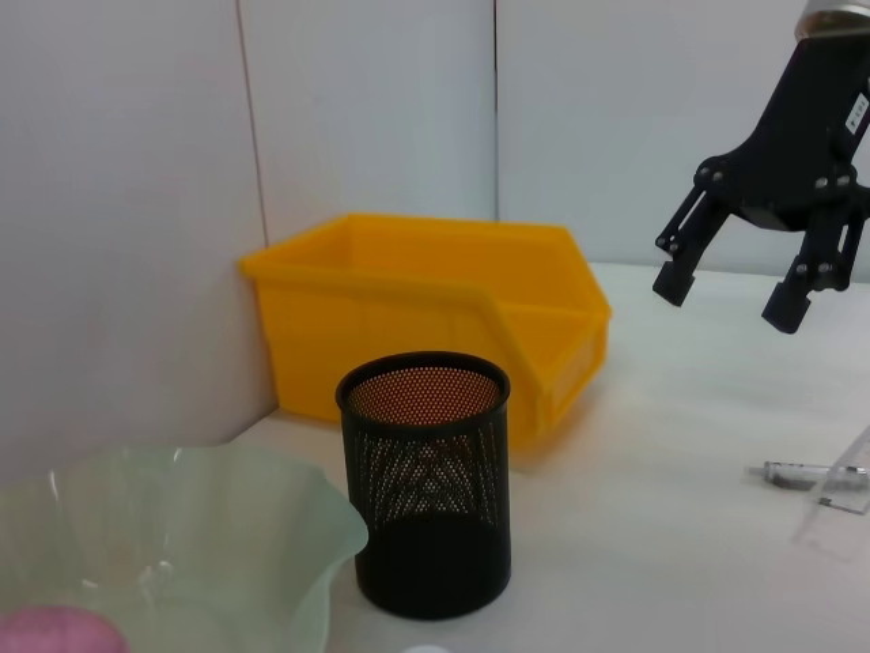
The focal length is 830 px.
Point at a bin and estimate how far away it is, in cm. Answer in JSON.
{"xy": [450, 299], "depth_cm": 48.8}
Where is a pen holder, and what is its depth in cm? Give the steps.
Pixel: (424, 504)
Endpoints: (423, 351), (423, 619)
Size in pixels = 619 − 351 = 268 px
True size ≈ 13.0 cm
Depth = focal length × true size ÷ size in pixels = 830 × 13.0 ÷ 268 = 40.3 cm
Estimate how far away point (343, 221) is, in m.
0.649
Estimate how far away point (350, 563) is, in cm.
43.8
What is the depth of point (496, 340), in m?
0.485
